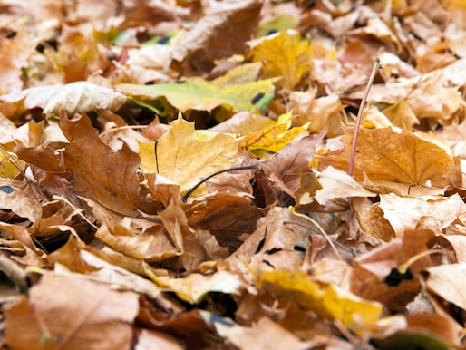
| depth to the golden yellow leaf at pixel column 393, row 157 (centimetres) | 56.0 |
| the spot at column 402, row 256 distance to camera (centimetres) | 47.0 |
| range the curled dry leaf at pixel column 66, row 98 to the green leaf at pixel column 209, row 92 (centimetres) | 12.2 |
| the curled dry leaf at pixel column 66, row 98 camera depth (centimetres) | 64.4 |
